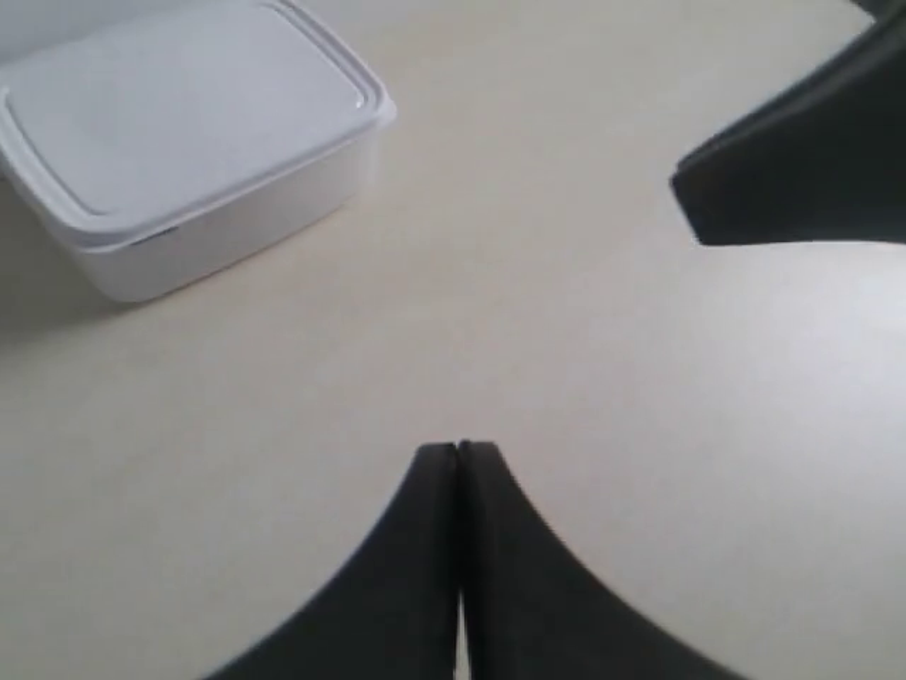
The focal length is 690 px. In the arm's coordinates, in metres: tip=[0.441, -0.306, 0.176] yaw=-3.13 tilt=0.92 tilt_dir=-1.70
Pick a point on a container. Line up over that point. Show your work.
Container: at (184, 135)
Where the gripper would land: (362, 638)
Offset right in the image ≈ -0.108 m
Offset up in the image ≈ 0.215 m
Image right, in the arm's axes = (cos(yaw), sin(yaw)) = (cos(-3.13), sin(-3.13)) = (-1.000, -0.012)
Image up, in the arm's axes = (-sin(yaw), cos(yaw)) = (0.012, -1.000)
Move = offset right * image right + offset up * image up = -0.108 * (-1.000, -0.012) + 0.215 * (0.012, -1.000) = (0.111, -0.214) m
Goal = tip + move = (0.441, -0.306) + (0.111, -0.214) = (0.552, -0.520) m
Distance to move = sqrt(0.111^2 + (-0.214)^2) = 0.241 m
Lined up to begin with (within 0.02 m)? 0.241 >= 0.02, so no
